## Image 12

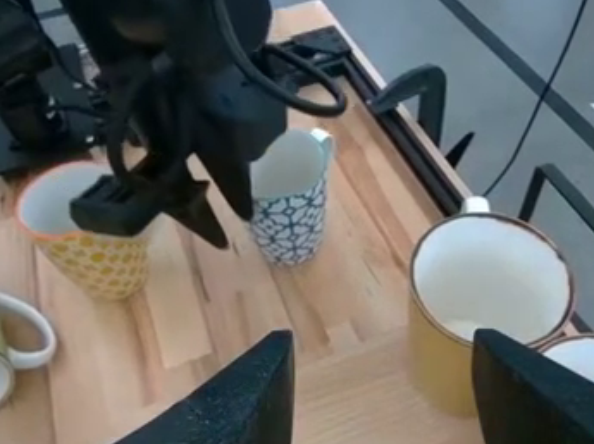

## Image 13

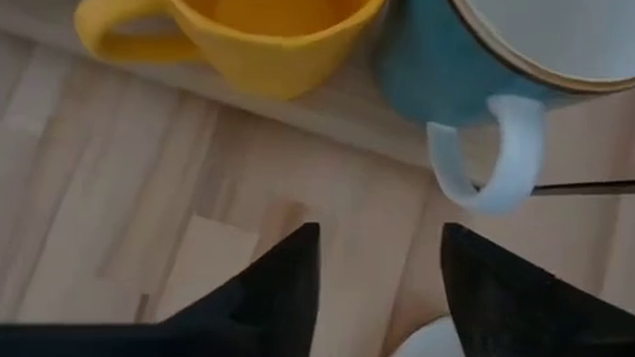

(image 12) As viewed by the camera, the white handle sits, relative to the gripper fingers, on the left.
